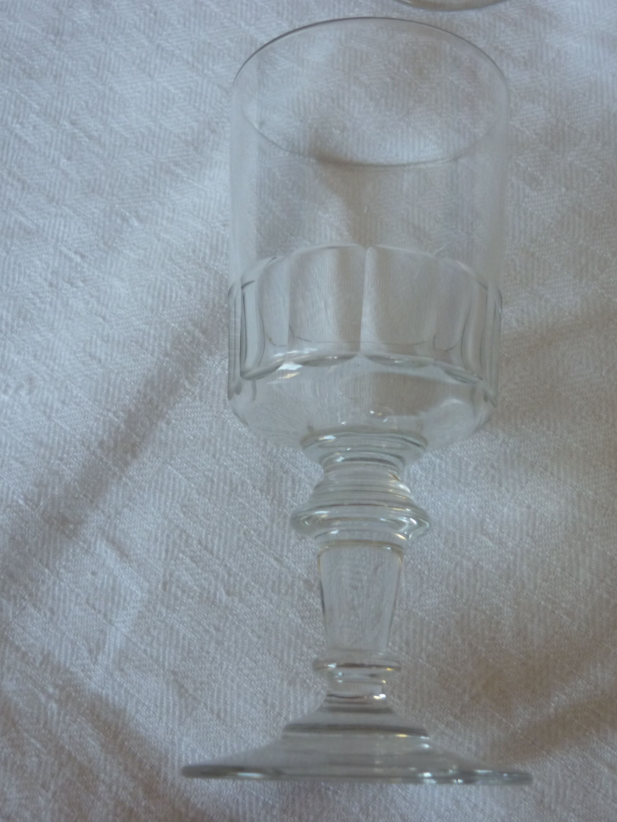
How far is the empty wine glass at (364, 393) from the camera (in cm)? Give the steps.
Edges: (379, 17), (355, 779)
Actual size ≈ 15.7 cm
Size in the image = √((379 - 355)² + (779 - 17)²) = 762 px
Focal length ≈ 1060 px
Depth = focal length · actual size / size in the image = 1060 · 15.7 / 762 = 21.8 cm
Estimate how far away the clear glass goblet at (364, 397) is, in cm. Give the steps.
Edges: (359, 16), (359, 778)
Actual size ≈ 15.7 cm
Size in the image = 778 - 16 = 762 px
Depth = focal length · actual size / size in the image = 1060 · 15.7 / 762 = 21.8 cm
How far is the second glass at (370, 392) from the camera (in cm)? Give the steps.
Edges: (360, 16), (360, 781)
Actual size ≈ 15.8 cm
Size in the image = 781 - 16 = 765 px
Depth = focal length · actual size / size in the image = 1060 · 15.8 / 765 = 21.9 cm
